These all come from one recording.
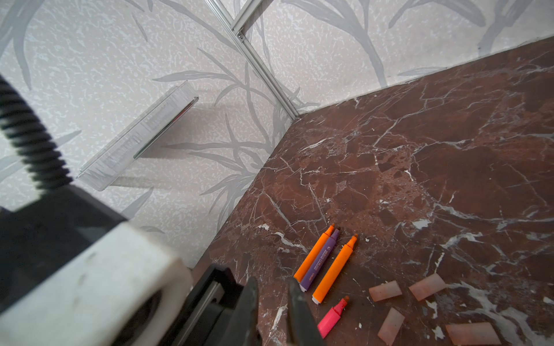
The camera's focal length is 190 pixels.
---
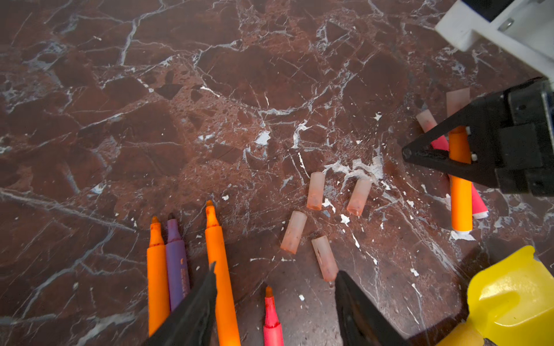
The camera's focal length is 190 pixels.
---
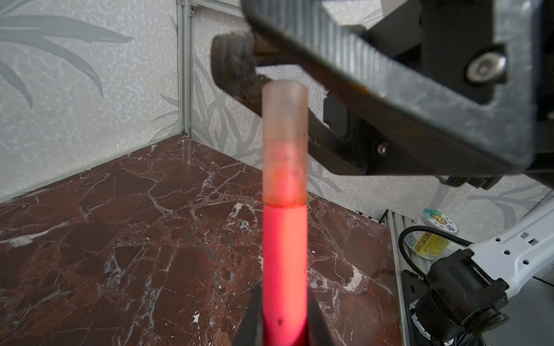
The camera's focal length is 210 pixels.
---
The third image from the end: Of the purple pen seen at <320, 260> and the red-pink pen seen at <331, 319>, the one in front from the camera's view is the red-pink pen.
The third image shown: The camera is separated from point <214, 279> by 357 millimetres.
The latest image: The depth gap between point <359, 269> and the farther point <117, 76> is 96 millimetres.
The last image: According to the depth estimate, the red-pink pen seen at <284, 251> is 64 millimetres from the camera.
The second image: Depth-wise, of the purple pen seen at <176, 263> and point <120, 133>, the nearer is the purple pen seen at <176, 263>.
